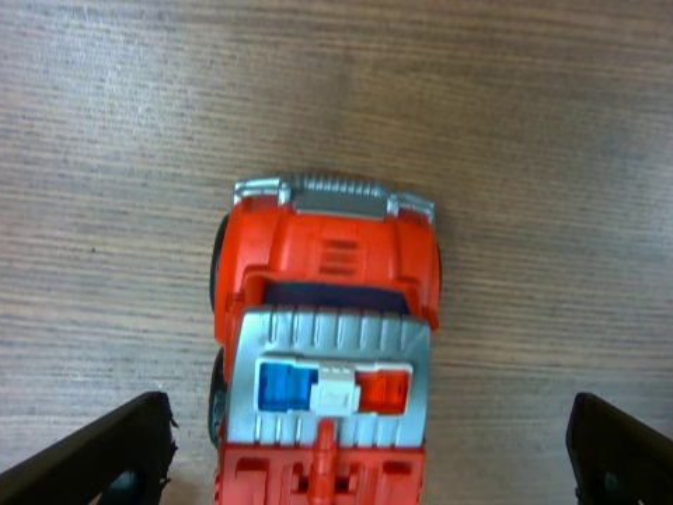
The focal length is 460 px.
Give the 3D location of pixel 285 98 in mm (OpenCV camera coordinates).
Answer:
(-15, -46, 139)

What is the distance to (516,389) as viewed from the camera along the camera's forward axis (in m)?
0.171

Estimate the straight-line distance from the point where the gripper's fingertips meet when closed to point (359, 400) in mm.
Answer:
9

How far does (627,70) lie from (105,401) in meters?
0.208

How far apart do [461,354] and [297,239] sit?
0.302 ft

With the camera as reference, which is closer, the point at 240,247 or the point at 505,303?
the point at 240,247

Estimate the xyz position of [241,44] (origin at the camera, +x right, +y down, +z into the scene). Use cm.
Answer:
(-2.7, -6.0, 13.4)

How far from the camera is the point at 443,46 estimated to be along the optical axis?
13.6 cm

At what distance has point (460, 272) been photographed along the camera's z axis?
0.513 feet

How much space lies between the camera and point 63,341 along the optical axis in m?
0.157

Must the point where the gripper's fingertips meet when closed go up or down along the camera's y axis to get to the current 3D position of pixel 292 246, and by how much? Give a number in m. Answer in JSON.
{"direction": "up", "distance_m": 0.035}

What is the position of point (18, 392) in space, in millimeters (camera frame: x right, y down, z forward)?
(-107, 47, 161)

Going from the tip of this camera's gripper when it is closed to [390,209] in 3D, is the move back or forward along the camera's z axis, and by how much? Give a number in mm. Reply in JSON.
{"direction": "forward", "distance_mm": 21}

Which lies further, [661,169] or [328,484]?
[661,169]

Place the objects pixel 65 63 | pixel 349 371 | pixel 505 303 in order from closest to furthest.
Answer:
1. pixel 349 371
2. pixel 65 63
3. pixel 505 303

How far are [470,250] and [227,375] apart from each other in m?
0.094

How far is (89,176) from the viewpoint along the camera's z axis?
14.3cm

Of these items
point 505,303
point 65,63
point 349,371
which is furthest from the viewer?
point 505,303

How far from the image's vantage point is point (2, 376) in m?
0.160

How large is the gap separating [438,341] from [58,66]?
146 mm

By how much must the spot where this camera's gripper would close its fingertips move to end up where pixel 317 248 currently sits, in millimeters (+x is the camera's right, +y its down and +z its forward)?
(-11, -35, 9)

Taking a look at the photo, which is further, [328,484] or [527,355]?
[527,355]

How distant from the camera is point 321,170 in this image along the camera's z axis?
0.476 ft

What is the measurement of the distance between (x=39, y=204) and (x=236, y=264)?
0.081m

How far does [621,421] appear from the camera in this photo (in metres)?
0.074

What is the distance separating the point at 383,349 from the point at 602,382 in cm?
13.1

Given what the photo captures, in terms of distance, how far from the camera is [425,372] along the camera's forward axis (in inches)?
3.54
